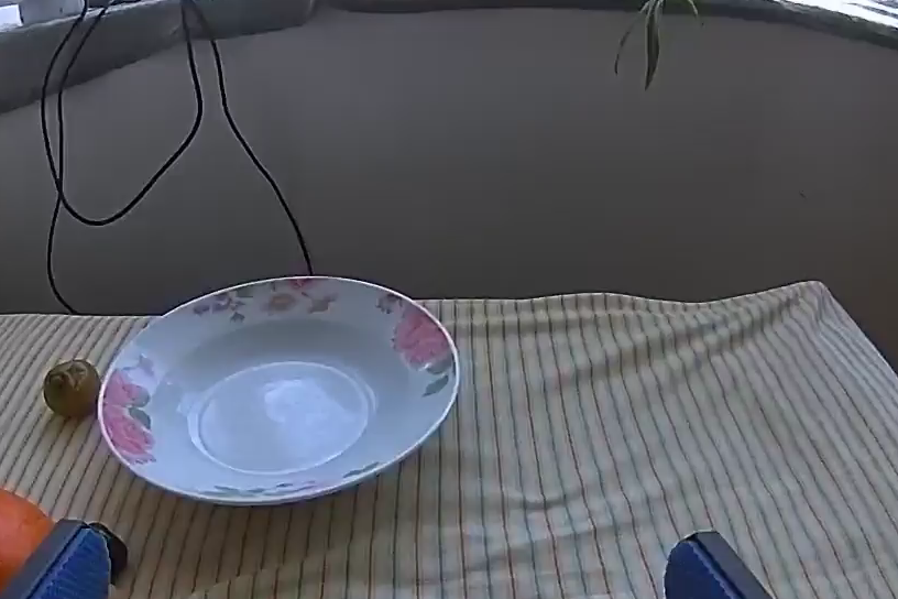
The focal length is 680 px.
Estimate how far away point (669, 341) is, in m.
0.37
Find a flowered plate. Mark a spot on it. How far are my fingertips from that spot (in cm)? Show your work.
Where the fingertips would meet: pixel (386, 527), depth ≈ 12.9 cm
Flowered plate: pixel (269, 392), depth ≈ 35.6 cm
Ahead = object depth - fingertip depth = 35.6 - 12.9 = 22.7 cm
Right of the fingertips ≈ -6.0 cm
Down from the fingertips ≈ -0.9 cm
Total distance = sqrt(ahead^2 + right^2 + down^2) = sqrt(22.7^2 + (-6.0)^2 + (-0.9)^2) = 23.5 cm
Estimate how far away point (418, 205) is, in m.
0.59
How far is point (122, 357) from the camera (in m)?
0.34
